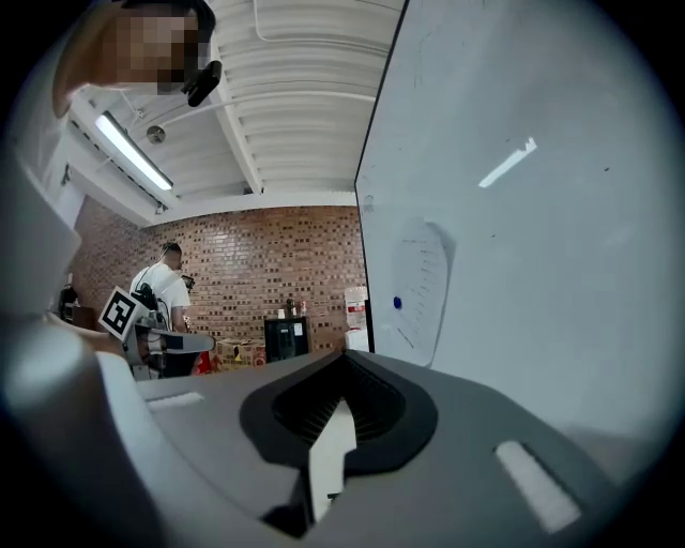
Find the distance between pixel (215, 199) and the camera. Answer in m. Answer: 1.782 m.
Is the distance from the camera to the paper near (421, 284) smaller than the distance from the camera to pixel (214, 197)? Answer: Yes.
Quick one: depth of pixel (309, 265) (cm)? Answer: 178.8 cm.
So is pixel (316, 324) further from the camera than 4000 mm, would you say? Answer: No.
